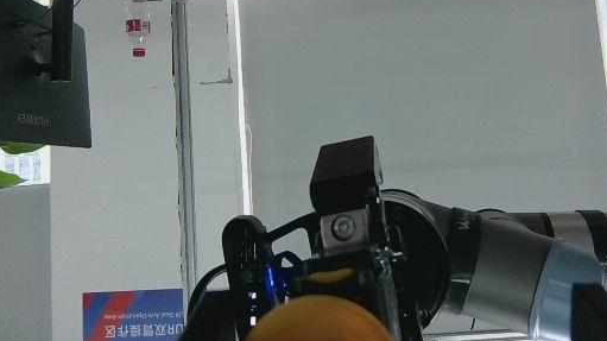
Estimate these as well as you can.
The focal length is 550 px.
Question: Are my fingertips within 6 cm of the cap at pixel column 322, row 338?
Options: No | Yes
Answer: Yes

